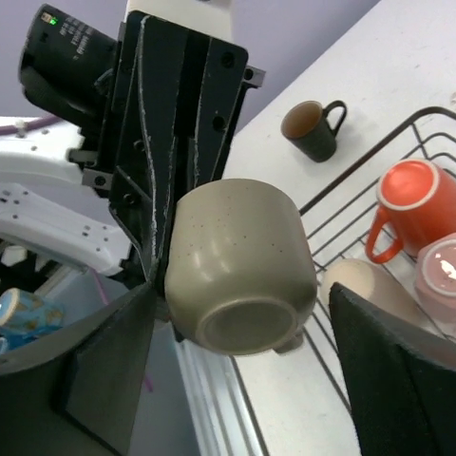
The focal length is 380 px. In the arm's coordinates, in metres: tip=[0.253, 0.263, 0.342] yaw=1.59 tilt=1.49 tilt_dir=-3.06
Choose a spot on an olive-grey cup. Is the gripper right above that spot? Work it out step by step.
Olive-grey cup: at (237, 266)
Spot straight below the gripper: (240, 278)
Offset right in the picture ≈ 0.013 m
Offset up in the picture ≈ -0.007 m, ignoring height (the point only appears above the landing spot because of the viewpoint)
Picture right, in the arm's axes = (cos(yaw), sin(yaw)) = (cos(1.59), sin(1.59)) = (-0.019, 1.000)
Picture up, in the arm's axes = (-sin(yaw), cos(yaw)) = (-1.000, -0.019)
Move = offset right × picture right + offset up × picture up = 0.013 × (-0.019, 1.000) + (-0.007) × (-1.000, -0.019) = (0.007, 0.013) m
New position = tip + move = (0.253, 0.263) + (0.007, 0.013) = (0.260, 0.276) m
Length of the move = √(0.007² + 0.013²) = 0.015 m
Lined up (within 0.02 m)? 0.015 < 0.02, so yes
